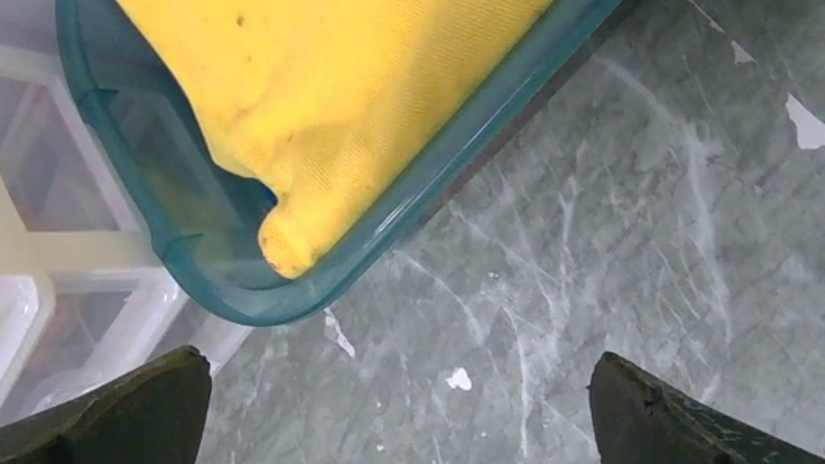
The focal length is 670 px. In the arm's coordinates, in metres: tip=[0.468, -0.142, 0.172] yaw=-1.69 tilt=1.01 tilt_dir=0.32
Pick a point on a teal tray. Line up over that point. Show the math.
Teal tray: pixel (203, 206)
Where the gripper would land: (616, 321)
Offset right in the picture: about -0.184 m
Offset up in the picture: about 0.049 m
Picture right, in the arm's axes = (cos(yaw), sin(yaw)) = (cos(-1.69), sin(-1.69)) = (-0.119, -0.993)
Picture up, in the arm's axes = (-sin(yaw), cos(yaw)) = (0.993, -0.119)
Move = offset right * picture right + offset up * picture up = -0.184 * (-0.119, -0.993) + 0.049 * (0.993, -0.119) = (0.071, 0.177) m
Target = tip + move = (0.468, -0.142) + (0.071, 0.177) = (0.539, 0.035) m
Length of the move = sqrt(0.071^2 + 0.177^2) = 0.191 m
Lined up to begin with (within 0.02 m)? 0.191 >= 0.02, so no
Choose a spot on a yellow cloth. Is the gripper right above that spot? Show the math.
Yellow cloth: pixel (330, 16)
Where the gripper would land: (616, 321)
Offset right in the picture: about -0.091 m
Offset up in the picture: about 0.119 m
Picture right, in the arm's axes = (cos(yaw), sin(yaw)) = (cos(-1.69), sin(-1.69)) = (-0.119, -0.993)
Picture up, in the arm's axes = (-sin(yaw), cos(yaw)) = (0.993, -0.119)
Move = offset right * picture right + offset up * picture up = -0.091 * (-0.119, -0.993) + 0.119 * (0.993, -0.119) = (0.129, 0.076) m
Target = tip + move = (0.468, -0.142) + (0.129, 0.076) = (0.597, -0.066) m
Length of the move = sqrt(0.129^2 + 0.076^2) = 0.150 m
Lined up (within 0.02 m)? 0.150 >= 0.02, so no
